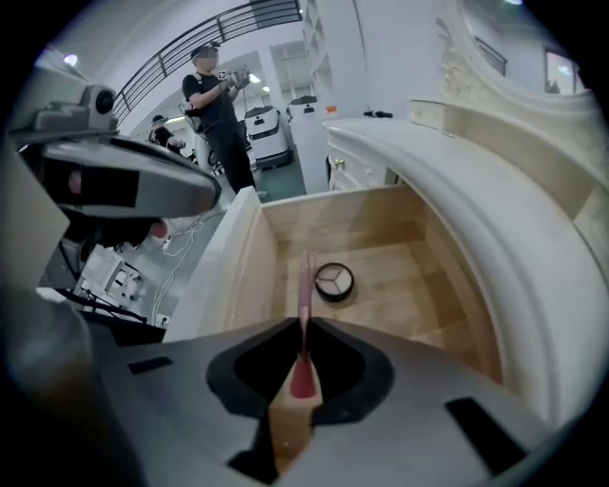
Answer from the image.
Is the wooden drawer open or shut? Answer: The drawer is pulled open.
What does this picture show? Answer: It shows a wide-angle view of a gripper holding a thin pinkish object above a drawer in a white dresser, with a person standing in the background.
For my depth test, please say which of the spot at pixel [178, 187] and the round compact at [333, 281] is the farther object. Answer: the round compact at [333, 281]
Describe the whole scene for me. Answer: A gripper is held over a wooden drawer in a white piece of furniture, with a small round item lying inside. Another robot arm or gripper is at the left, and cables and equipment are on the floor beyond. In the background, a person in dark clothes and a cap stands near some large machines, below a dark railing.
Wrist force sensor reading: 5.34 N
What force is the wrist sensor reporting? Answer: 5.34 N
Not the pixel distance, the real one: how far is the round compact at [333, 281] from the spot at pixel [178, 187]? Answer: 0.175 m
